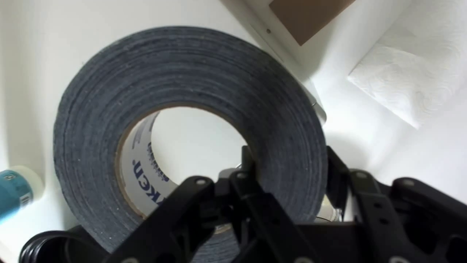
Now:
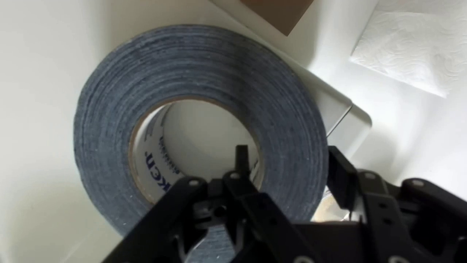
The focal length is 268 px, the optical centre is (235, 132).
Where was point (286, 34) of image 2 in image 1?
[300, 43]
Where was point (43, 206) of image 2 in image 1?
hidden
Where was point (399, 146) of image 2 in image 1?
[370, 160]
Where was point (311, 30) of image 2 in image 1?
[321, 45]
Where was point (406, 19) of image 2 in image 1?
[400, 56]
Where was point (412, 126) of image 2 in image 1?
[385, 146]
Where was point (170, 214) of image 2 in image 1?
on the gripper
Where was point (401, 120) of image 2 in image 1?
[377, 139]
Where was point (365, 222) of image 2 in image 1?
on the gripper
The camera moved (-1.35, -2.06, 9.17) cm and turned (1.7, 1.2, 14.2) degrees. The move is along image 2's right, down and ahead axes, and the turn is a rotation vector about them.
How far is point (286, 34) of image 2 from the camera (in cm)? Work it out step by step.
Match in image 1: (300, 43)
Lens distortion: small
With the camera's turn undone = (300, 43) rotated by (-1.7, -1.2, -14.2) degrees = (271, 40)
Disparity in x = 271 - 286 = -15 px
Pixels from centre = 271 - 235 = 36 px
Depth = (focal length · move right - pixels from centre · move ahead) / disparity = (268 · (-1.35) - 36 · 9.17) / (-15) = (-361.8 - 330.12) / (-15) = -691.92 / (-15) = 46.1 cm
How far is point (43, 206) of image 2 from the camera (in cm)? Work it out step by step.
Match in image 1: hidden, so can't triangulate
Depth ≈ 64.2 cm
